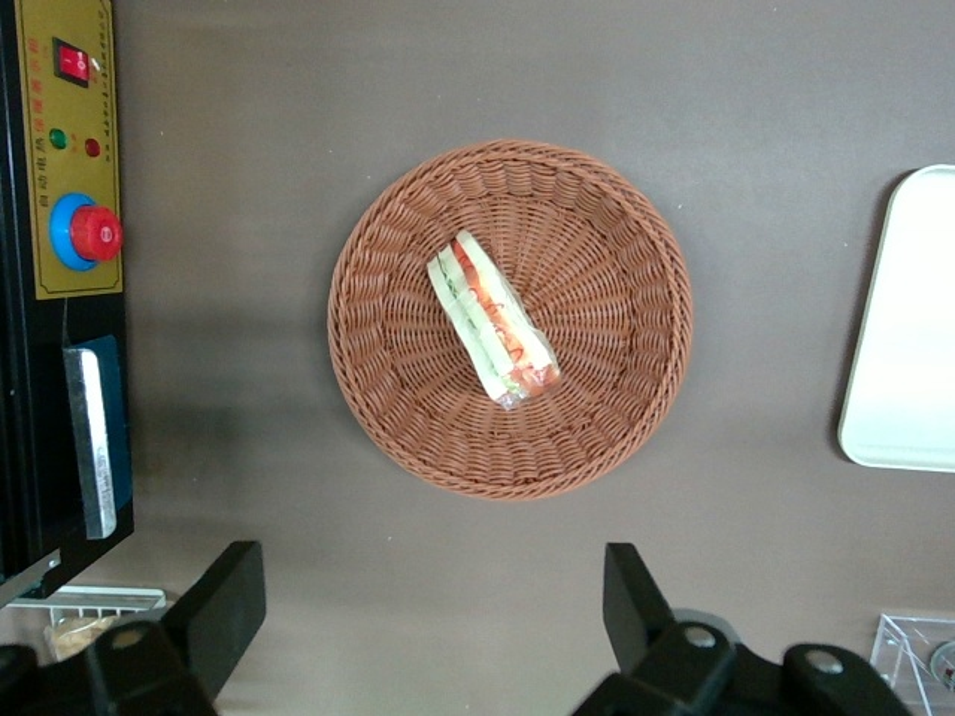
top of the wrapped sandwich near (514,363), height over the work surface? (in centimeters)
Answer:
It reaches 12.6 centimetres.
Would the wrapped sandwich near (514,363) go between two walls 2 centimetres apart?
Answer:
no
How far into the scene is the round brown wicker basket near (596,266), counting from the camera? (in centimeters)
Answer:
I'd say 49.9 centimetres.
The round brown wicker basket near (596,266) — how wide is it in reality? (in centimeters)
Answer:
About 29.8 centimetres.
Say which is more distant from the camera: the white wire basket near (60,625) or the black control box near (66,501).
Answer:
The white wire basket, by depth.
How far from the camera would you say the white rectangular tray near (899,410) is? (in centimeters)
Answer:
About 53.1 centimetres.
